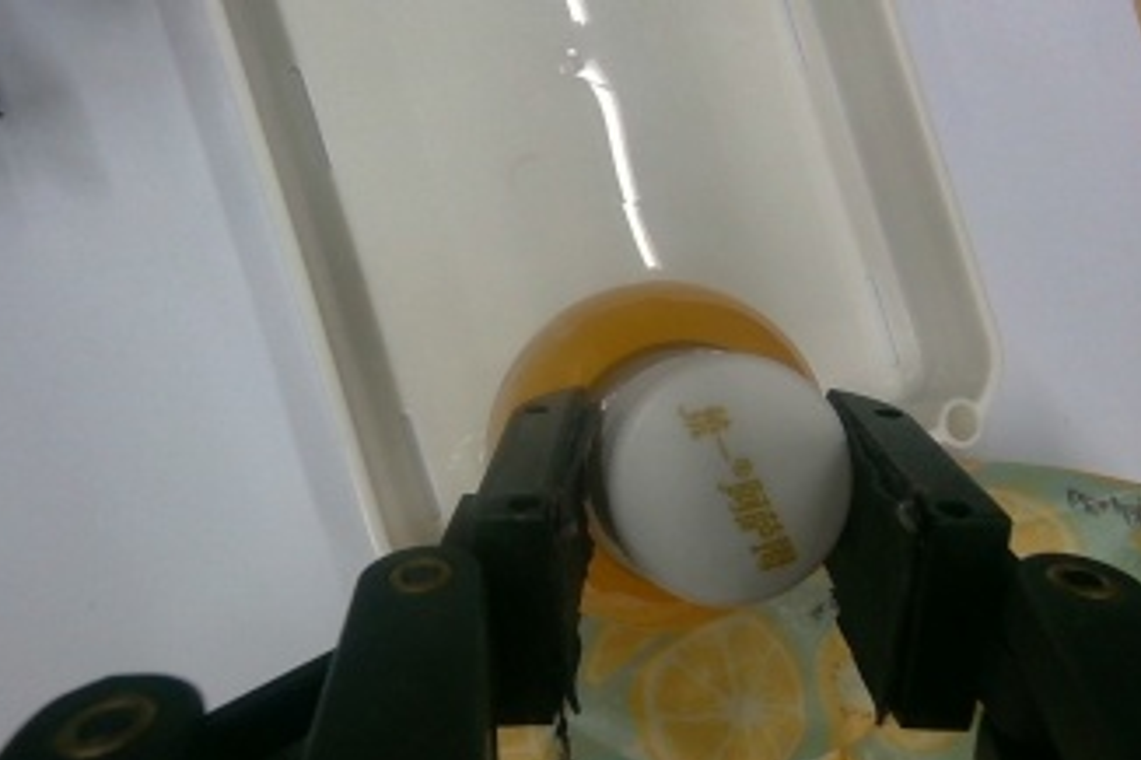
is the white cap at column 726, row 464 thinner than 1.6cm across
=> No
